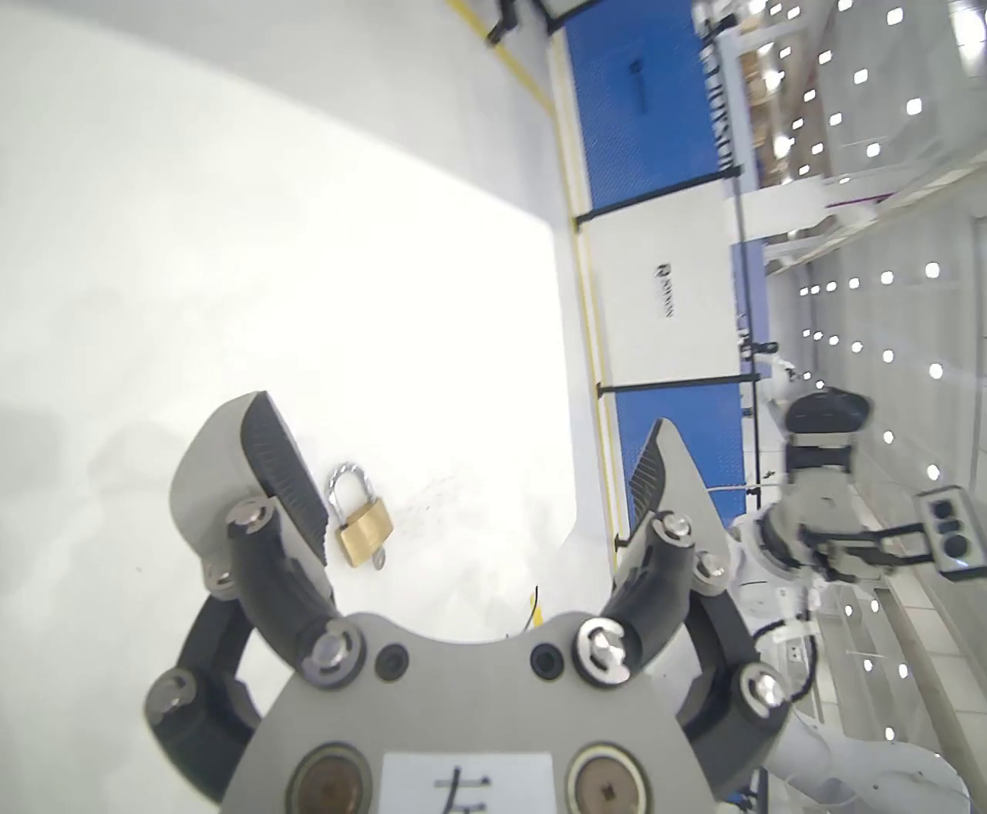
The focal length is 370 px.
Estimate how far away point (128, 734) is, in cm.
16.8
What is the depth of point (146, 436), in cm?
18.5
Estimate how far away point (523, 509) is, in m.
0.550
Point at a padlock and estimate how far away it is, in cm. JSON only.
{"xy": [361, 533], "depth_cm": 28.9}
